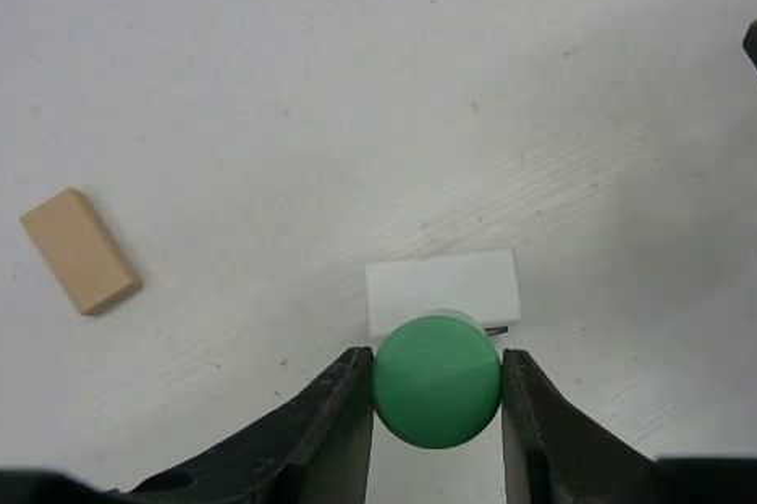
### Rebuilding this photo as paper cutout layers, should the green round-ended block @ (435, 367) be placed behind the tan block @ (80, 251)?
no

### Suppose you tipped the photo onto its side so its top edge faced right. Which of the green round-ended block @ (435, 367) or the tan block @ (80, 251) would sit nearer the left edge?
the green round-ended block

### To move the view from the tan block @ (80, 251) over to the green round-ended block @ (435, 367), should the frame pan left or right?
right

### Explaining to a person looking back at the camera: is the green round-ended block @ (435, 367) on their left or right relative to the tan block @ (80, 251)?
left

